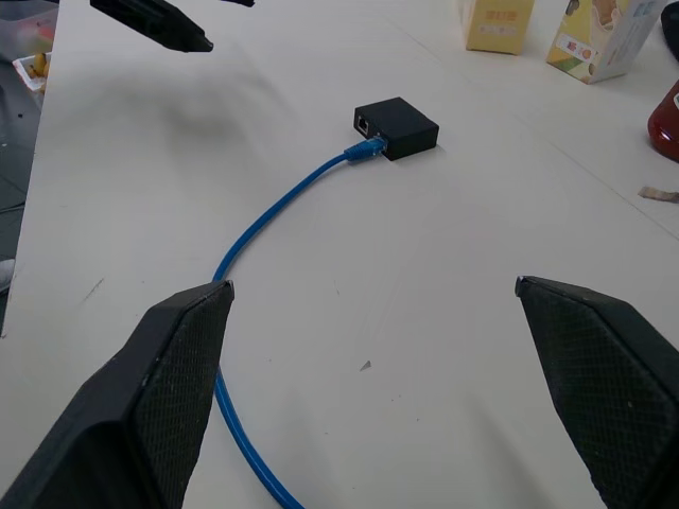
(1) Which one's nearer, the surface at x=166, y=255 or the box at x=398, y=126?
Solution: surface at x=166, y=255
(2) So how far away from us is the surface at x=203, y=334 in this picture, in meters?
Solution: 0.082
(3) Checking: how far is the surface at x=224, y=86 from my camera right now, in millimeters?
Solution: 387
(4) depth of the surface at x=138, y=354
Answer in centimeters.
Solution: 6.6
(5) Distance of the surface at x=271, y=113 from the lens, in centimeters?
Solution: 35.7
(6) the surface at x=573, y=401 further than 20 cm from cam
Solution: No.
